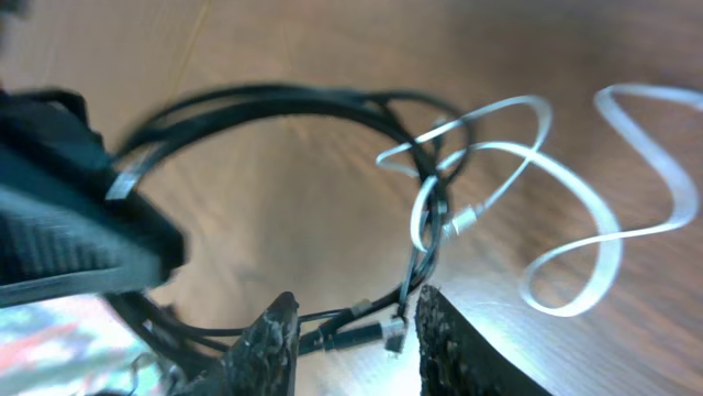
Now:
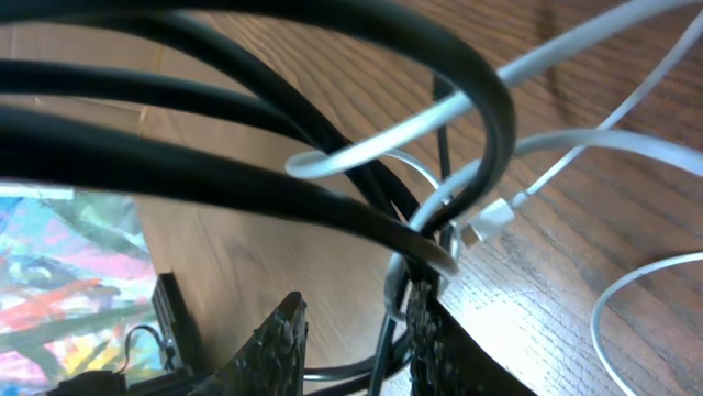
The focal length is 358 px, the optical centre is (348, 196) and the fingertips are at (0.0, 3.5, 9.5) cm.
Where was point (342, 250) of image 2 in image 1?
[349, 265]
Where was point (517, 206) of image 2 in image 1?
[479, 215]
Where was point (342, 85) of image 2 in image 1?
[346, 137]
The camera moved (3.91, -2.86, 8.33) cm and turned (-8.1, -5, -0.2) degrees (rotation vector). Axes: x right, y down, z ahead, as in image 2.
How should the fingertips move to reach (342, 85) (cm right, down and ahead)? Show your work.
Same point in image 1: (346, 137)
Lens distortion: small
With the camera's turn undone = (346, 137) rotated by (8.1, 5, 0.2) degrees = (378, 83)
Parallax in x = 378 − 342 = 36 px
Pixels from centre = 378 − 348 = 30 px
Depth = (focal length × move right − pixels from centre × move ahead) ÷ parallax = (358 × 3.91 − 30 × 8.33) ÷ 36 = (1399.78 − 249.9) ÷ 36 = 1149.88 ÷ 36 = 31.9 cm
Right of the camera = (x − centre x) × depth ÷ focal length = (342 − 348) × 31.9 ÷ 358 = -0.5 cm
Down from the camera = (y − centre y) × depth ÷ focal length = (85 − 196) × 31.9 ÷ 358 = -9.9 cm
Offset = (right, down, depth) − fingertips = (-0.5, -9.9, 31.9) − (0.0, 3.5, 9.5) = (-0.5, -13.4, 22.4) cm
If I closed now, would that point be between the fingertips? no
